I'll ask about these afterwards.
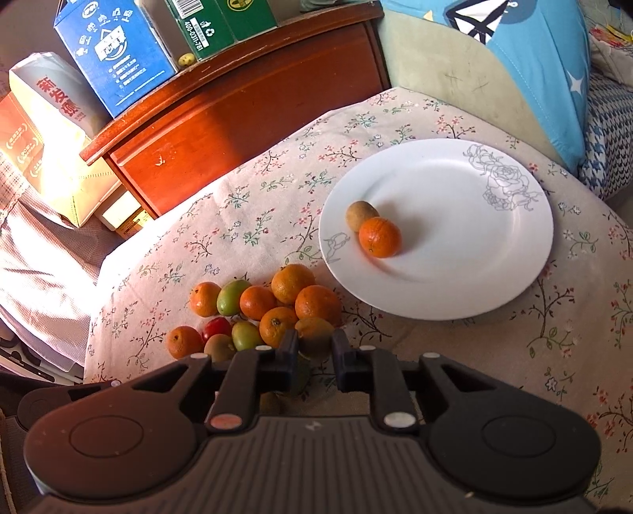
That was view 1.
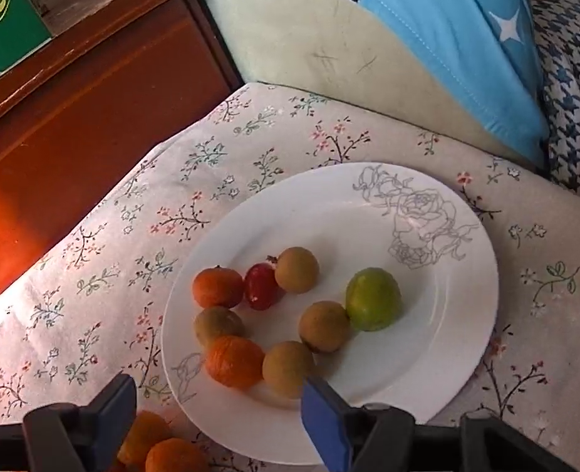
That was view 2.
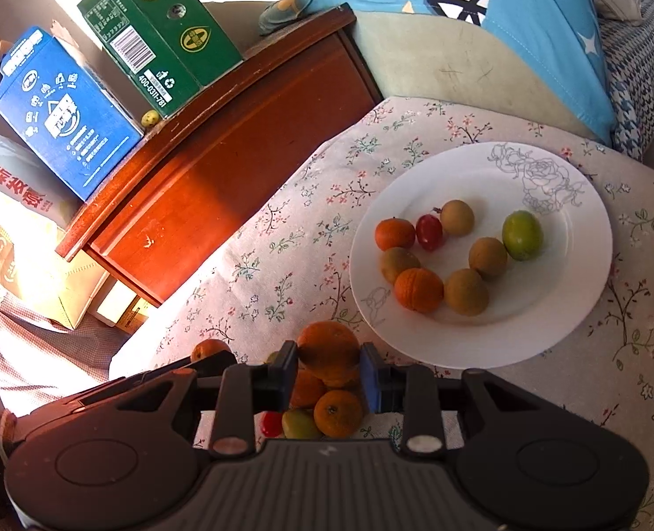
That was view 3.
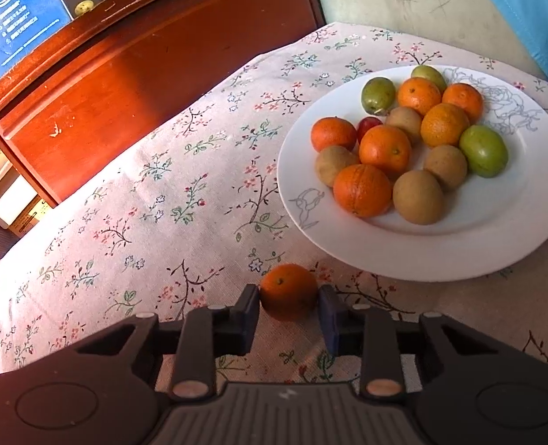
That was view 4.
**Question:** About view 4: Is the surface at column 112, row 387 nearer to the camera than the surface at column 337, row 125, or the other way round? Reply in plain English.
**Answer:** The surface at column 112, row 387 is the nearer one.

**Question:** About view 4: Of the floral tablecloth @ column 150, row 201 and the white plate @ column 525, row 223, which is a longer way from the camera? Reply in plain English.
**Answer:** The floral tablecloth is more distant.

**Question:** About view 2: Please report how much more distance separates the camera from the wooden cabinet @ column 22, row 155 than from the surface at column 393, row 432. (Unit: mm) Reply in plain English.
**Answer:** 301 mm more distance.

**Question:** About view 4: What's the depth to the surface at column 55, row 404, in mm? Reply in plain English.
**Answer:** Depth: 45 mm.

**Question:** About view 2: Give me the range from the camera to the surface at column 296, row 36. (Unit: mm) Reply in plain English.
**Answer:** I'd say 383 mm.

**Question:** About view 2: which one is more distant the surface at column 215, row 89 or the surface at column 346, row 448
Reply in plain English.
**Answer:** Probably the surface at column 215, row 89.

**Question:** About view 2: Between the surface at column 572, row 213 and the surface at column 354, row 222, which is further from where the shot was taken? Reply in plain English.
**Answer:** The surface at column 354, row 222 is the more distant one.

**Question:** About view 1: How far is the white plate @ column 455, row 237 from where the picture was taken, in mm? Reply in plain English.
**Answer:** Somewhere near 213 mm.

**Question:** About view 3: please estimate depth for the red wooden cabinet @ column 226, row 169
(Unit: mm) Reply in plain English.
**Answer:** It's 392 mm away.

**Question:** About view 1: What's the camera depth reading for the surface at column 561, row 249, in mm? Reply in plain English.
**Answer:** Around 170 mm.

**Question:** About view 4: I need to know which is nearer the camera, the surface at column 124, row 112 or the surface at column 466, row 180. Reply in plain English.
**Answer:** I'd say the surface at column 466, row 180.

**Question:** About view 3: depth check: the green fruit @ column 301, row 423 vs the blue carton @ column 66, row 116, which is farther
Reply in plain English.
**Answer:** The blue carton is deeper.

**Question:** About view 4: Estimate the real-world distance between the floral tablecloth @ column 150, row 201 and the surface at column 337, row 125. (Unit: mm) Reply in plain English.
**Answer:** That's roughly 174 mm.

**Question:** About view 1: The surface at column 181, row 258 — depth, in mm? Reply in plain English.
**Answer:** It's 333 mm away.

